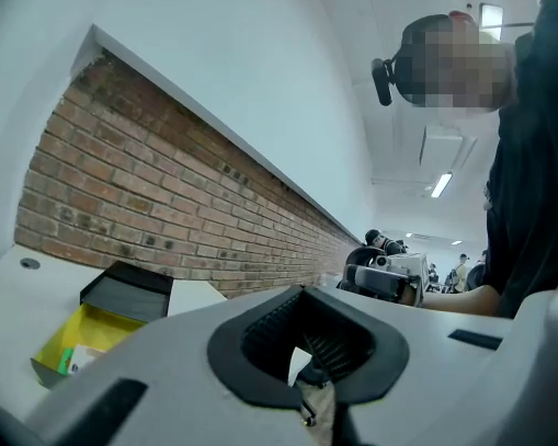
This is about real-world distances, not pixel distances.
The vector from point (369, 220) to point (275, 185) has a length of 3275mm.
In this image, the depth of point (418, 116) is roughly 1579mm.
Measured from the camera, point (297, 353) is 446mm away.
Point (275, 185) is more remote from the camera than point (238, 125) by 470mm.
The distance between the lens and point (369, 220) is 3539mm.
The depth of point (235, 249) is 921mm.
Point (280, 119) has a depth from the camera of 786mm.
